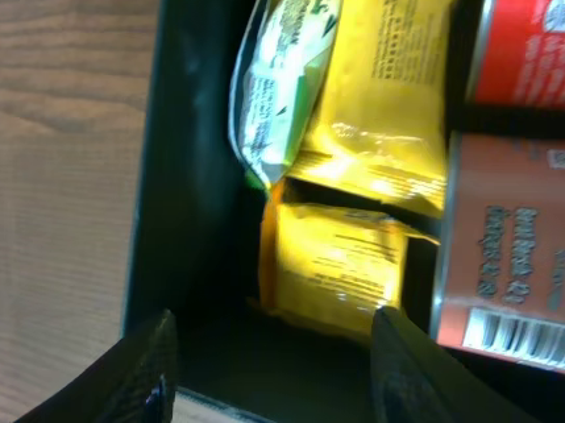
Operator: If this photo were printed on thin paper and viewed from the printed side, on which side would the container seen at (564, 295) be: right or left?
(a) left
(b) right
Robot: (b) right
Operator: If the robot shifts sideways to the camera's left, does it go toward or away from the container seen at (564, 295)?
(a) toward
(b) away from
Robot: (b) away from
